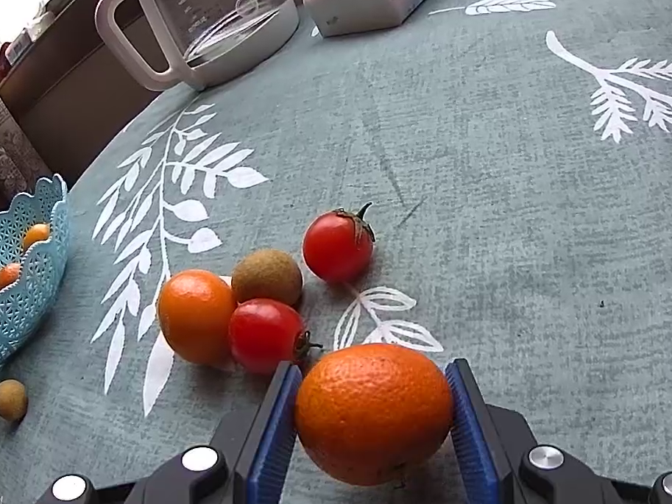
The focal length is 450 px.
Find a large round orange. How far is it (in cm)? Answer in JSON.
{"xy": [370, 407], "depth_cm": 9.7}
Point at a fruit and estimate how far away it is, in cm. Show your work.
Position in the image: (338, 240)
Edge pixels: (335, 210), (342, 282)
Size in the image = sqrt((342 - 335)^2 + (282 - 210)^2) = 72 px
Real size ≈ 2.8 cm
Depth = focal length * real size / size in the image = 450 * 2.8 / 72 = 17.5 cm
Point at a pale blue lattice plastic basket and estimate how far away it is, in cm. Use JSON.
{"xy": [18, 300], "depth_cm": 23.1}
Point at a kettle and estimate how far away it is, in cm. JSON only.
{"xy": [219, 8], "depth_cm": 41.1}
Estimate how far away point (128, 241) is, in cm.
29.0
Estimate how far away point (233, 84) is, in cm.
41.1
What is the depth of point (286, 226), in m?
0.225
